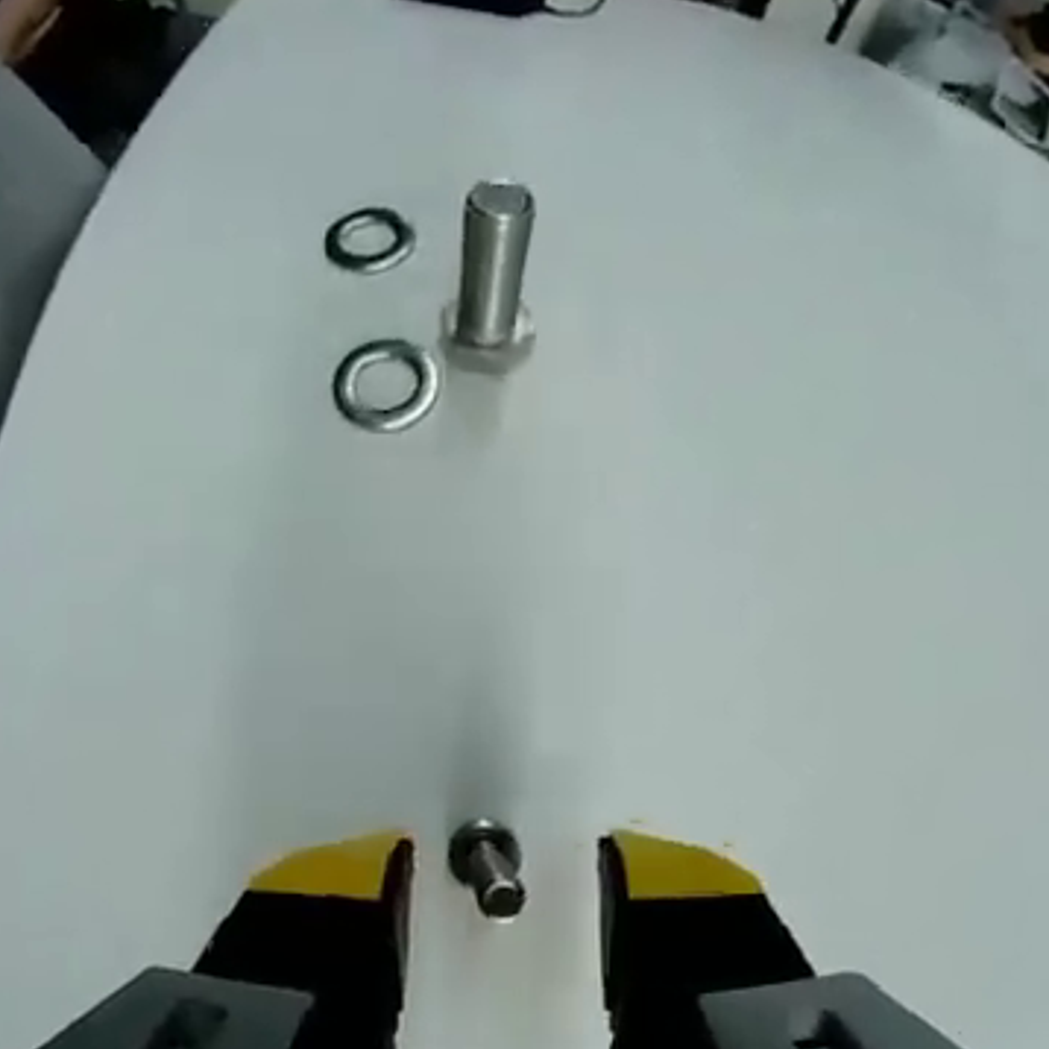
I'm curious how wide the bright washer seen at (388, 385) is. In centimetres, please.
3.8
The bright washer seen at (388, 385) — depth? In centimetres, please.
20.6
How far apart, point to point, are the darker washer seen at (370, 238) and the bright washer seen at (388, 385)? In centimetres, please.
7.5
